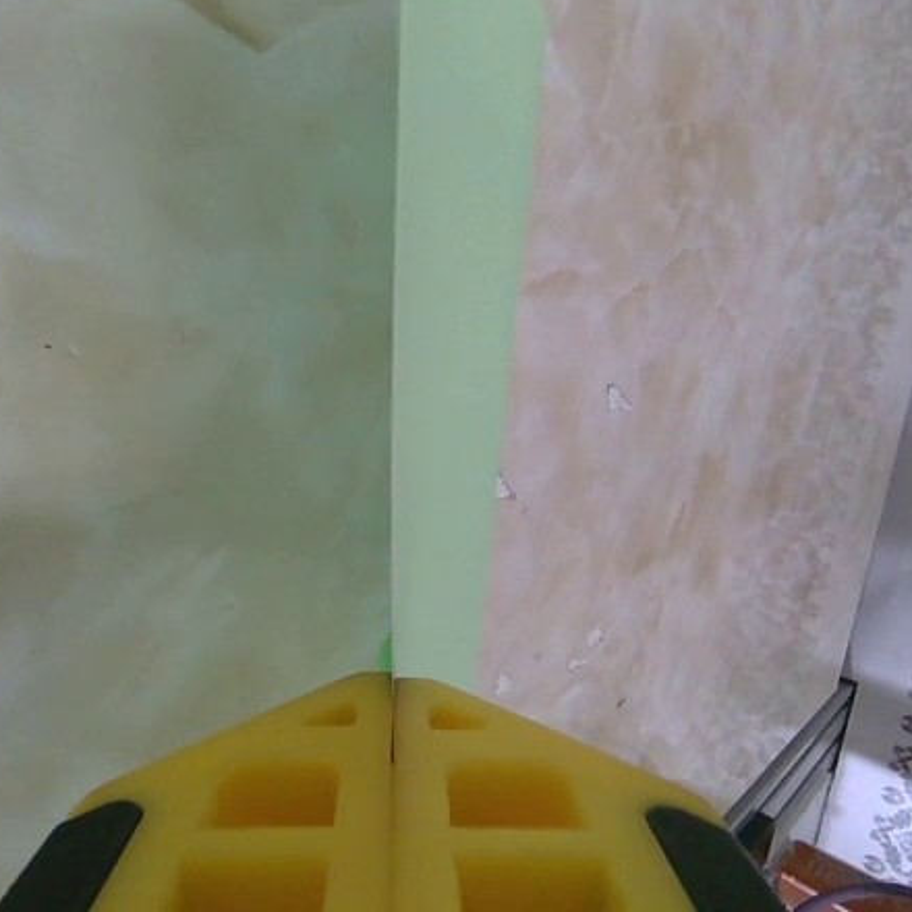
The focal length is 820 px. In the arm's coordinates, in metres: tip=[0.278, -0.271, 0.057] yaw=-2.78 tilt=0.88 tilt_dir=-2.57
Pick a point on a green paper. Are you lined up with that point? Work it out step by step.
Green paper: at (471, 11)
Going straight down, the gripper lands at: (170, 597)
Offset right in the image ≈ 0.066 m
Offset up in the image ≈ 0.087 m
Image right, in the arm's axes = (cos(yaw), sin(yaw)) = (cos(-2.78), sin(-2.78)) = (-0.935, -0.354)
Image up, in the arm's axes = (-sin(yaw), cos(yaw)) = (0.354, -0.935)
Move = offset right * image right + offset up * image up = 0.066 * (-0.935, -0.354) + 0.087 * (0.354, -0.935) = (-0.031, -0.105) m
Target = tip + move = (0.278, -0.271) + (-0.031, -0.105) = (0.247, -0.376) m
Distance to move = sqrt((-0.031)^2 + (-0.105)^2) = 0.109 m
Lined up (within 0.02 m)? 0.109 >= 0.02, so no
